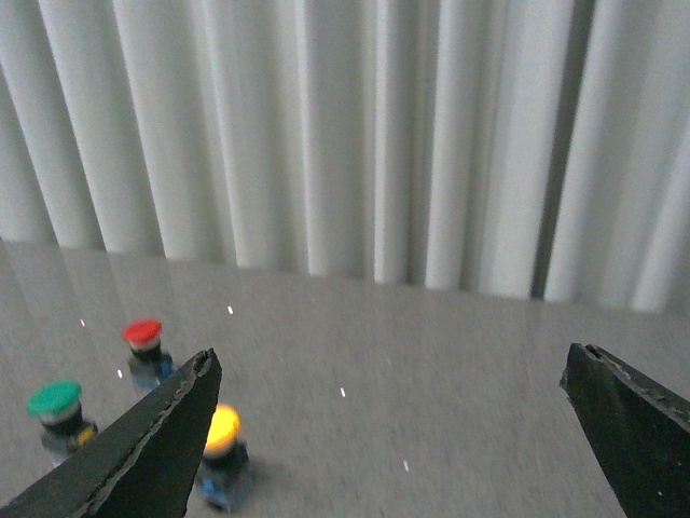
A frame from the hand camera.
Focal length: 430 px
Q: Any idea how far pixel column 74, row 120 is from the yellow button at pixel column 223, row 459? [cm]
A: Around 66.3 centimetres.
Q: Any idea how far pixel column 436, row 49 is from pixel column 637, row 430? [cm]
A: Around 57.4 centimetres.
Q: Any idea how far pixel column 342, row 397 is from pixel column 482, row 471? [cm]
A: Around 14.7 centimetres.
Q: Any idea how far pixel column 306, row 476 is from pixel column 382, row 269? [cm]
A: Around 38.5 centimetres.
